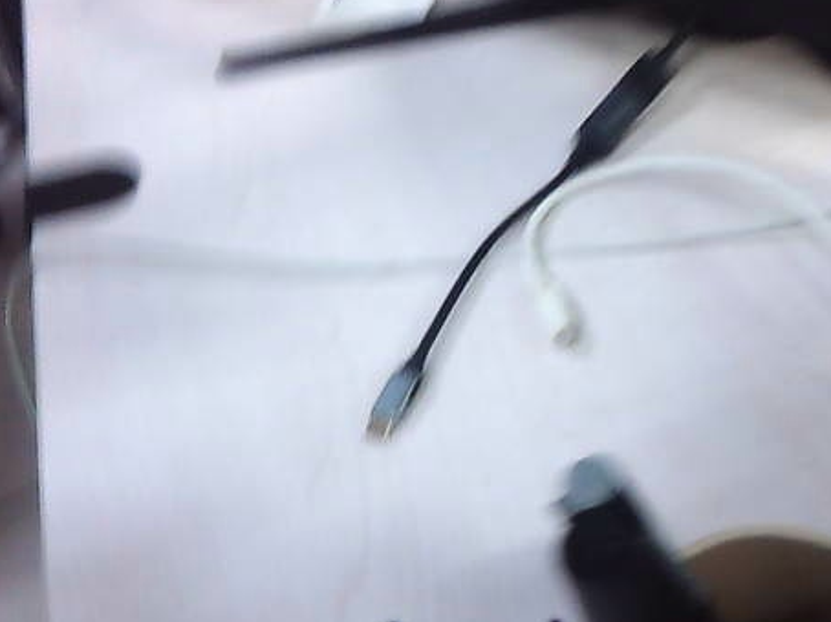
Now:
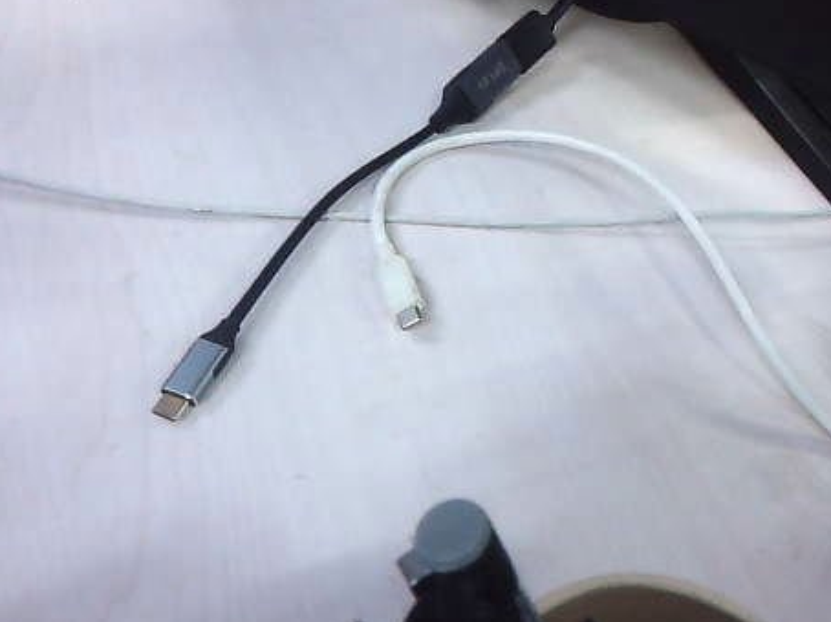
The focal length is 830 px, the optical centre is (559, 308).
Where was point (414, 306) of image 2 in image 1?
[568, 327]
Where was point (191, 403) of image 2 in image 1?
[394, 424]
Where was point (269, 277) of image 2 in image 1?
[445, 314]
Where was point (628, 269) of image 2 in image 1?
[764, 272]
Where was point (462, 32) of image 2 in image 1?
[589, 78]
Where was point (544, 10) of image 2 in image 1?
[659, 48]
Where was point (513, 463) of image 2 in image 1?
[670, 457]
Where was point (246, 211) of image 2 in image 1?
[420, 262]
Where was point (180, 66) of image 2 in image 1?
[356, 149]
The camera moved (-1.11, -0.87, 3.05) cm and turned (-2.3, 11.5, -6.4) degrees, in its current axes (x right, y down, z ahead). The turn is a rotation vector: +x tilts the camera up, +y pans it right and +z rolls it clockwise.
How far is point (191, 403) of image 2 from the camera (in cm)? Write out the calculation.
Match in image 1: (394, 424)
Lens distortion: small
With the camera's turn undone = (394, 424) rotated by (2.3, -11.5, 6.4) degrees = (201, 367)
Shift in y = 367 - 403 = -36 px
Pixels from centre = 367 - 308 = 59 px
Depth = (focal length * move down - pixels from centre * move ahead) / shift = (830 * (-0.87) - 59 * 3.05) / (-36) = (-722.1 - 179.95) / (-36) = -902.05 / (-36) = 25.1 cm
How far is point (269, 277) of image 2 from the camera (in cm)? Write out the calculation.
Match in image 1: (445, 314)
Lens distortion: small
With the camera's turn undone = (445, 314) rotated by (2.3, -11.5, 6.4) degrees = (270, 257)
Shift in y = 257 - 277 = -20 px
Pixels from centre = 257 - 308 = -51 px
Depth = (focal length * move down - pixels from centre * move ahead) / shift = (830 * (-0.87) - (-51) * 3.05) / (-20) = (-722.1 - (-155.55)) / (-20) = -566.55 / (-20) = 28.3 cm
